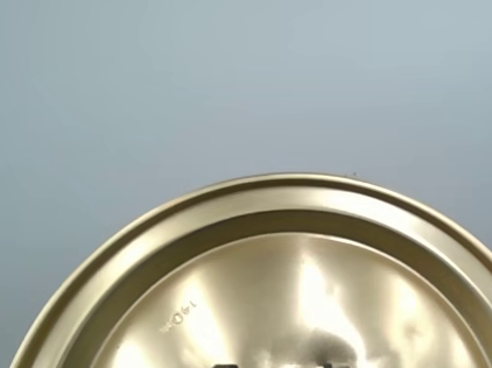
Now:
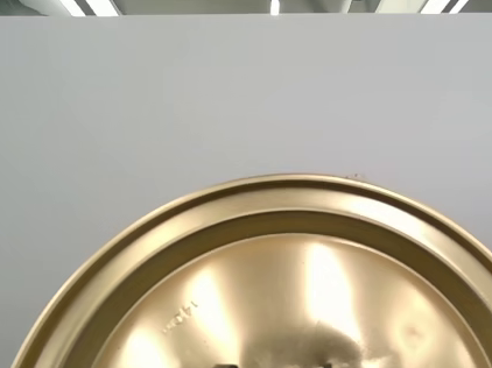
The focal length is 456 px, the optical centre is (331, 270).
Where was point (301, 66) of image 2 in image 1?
out of view
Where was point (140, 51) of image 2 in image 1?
out of view
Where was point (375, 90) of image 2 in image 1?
out of view
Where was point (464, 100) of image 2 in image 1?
out of view
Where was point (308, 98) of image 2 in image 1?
out of view
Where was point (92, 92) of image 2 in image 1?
out of view
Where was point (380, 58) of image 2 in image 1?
out of view
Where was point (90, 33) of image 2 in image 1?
out of view
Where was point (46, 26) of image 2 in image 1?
out of view
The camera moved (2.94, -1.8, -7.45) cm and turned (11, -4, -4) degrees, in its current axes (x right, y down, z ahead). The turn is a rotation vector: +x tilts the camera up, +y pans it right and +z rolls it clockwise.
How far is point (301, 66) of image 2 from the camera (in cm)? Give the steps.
In image 1: out of view, so can't triangulate
Depth: about 52.4 cm
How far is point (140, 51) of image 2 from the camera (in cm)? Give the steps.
In image 1: out of view, so can't triangulate
Depth: about 50.2 cm
